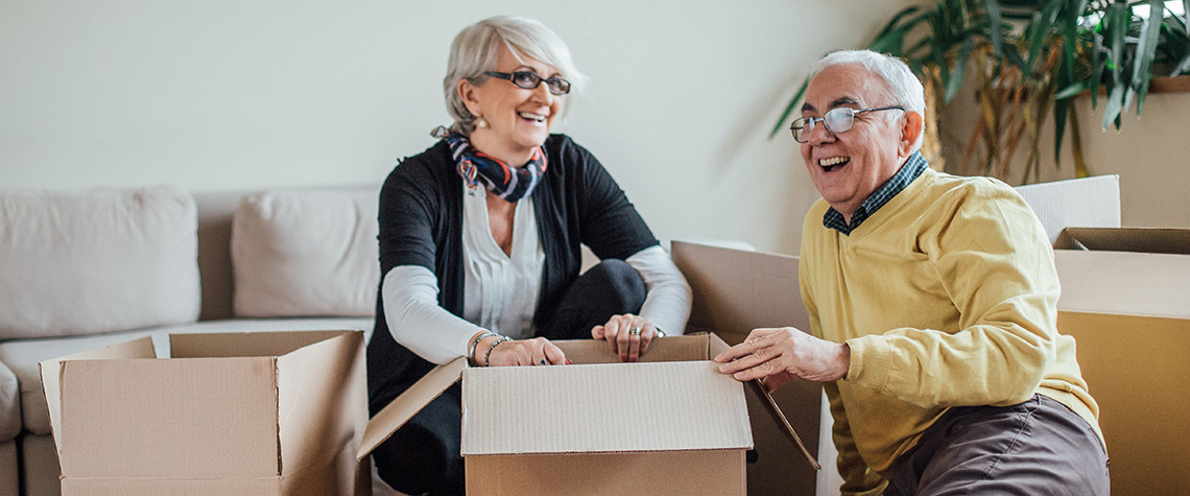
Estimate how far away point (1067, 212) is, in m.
1.522
